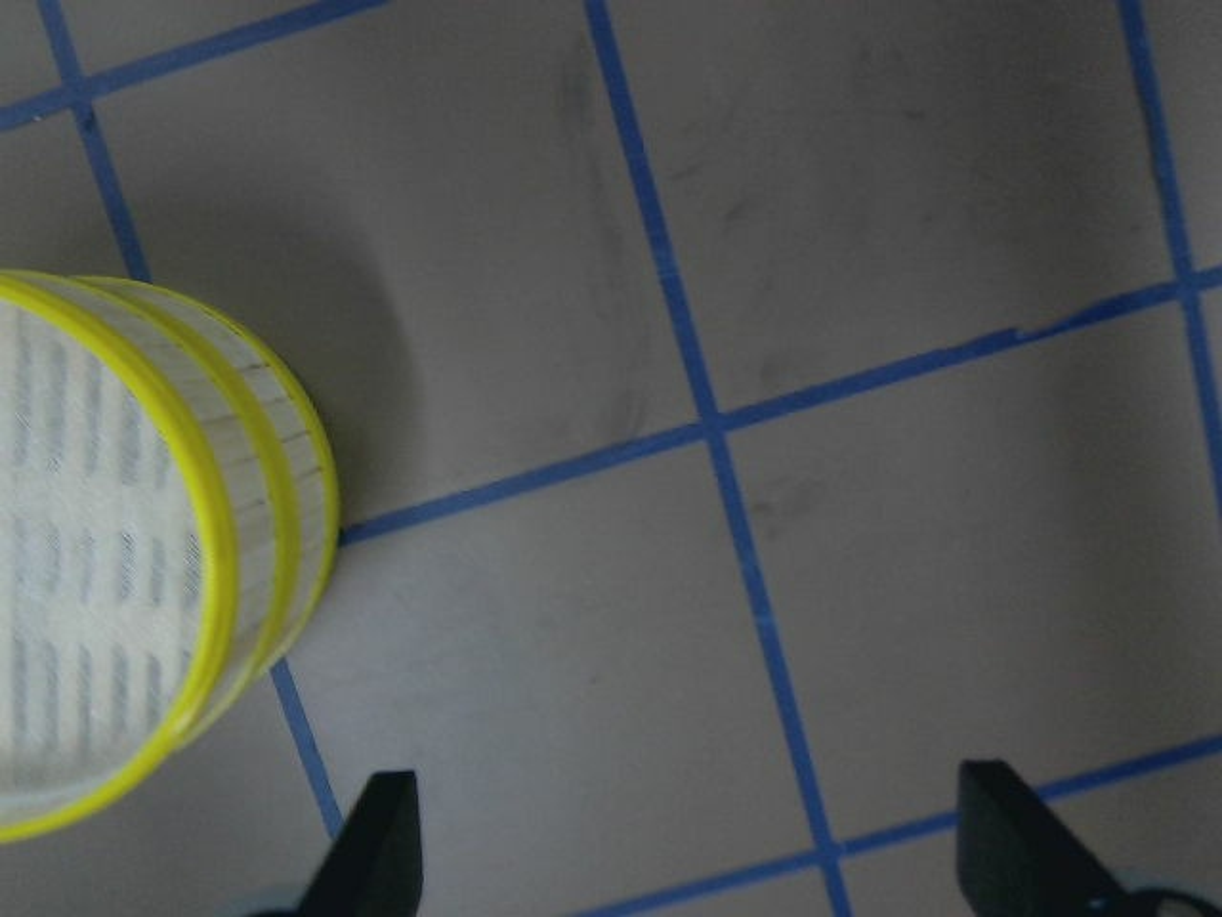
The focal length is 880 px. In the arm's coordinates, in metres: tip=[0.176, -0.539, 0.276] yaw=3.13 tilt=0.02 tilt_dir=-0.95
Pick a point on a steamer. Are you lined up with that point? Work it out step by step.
Steamer: pixel (115, 593)
Where the gripper would land: (648, 531)
Error right in the picture ≈ -0.210 m
Error up in the picture ≈ -0.005 m
Picture right, in the arm's axes = (cos(yaw), sin(yaw)) = (cos(3.13), sin(3.13)) = (-1.000, 0.012)
Picture up, in the arm's axes = (-sin(yaw), cos(yaw)) = (-0.012, -1.000)
Move = error right × picture right + error up × picture up = -0.210 × (-1.000, 0.012) + (-0.005) × (-0.012, -1.000) = (0.210, 0.002) m
Goal = tip + move = (0.176, -0.539) + (0.210, 0.002) = (0.386, -0.537) m
Distance to move = √(0.210² + 0.002²) = 0.210 m
Lined up (within 0.02 m)? 0.210 ≥ 0.02, so no
